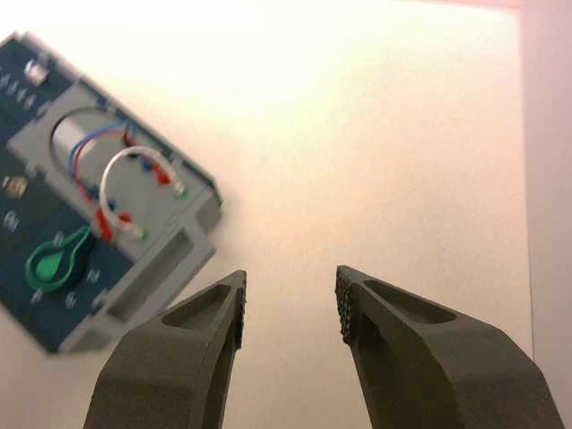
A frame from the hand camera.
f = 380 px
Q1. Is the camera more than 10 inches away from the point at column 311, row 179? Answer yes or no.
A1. yes

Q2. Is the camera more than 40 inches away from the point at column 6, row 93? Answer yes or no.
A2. no

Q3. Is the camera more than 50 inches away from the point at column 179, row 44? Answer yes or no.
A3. no

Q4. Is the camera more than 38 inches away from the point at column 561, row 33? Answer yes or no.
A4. no

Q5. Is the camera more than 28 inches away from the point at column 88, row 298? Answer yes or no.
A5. no

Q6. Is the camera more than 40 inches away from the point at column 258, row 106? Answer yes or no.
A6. no

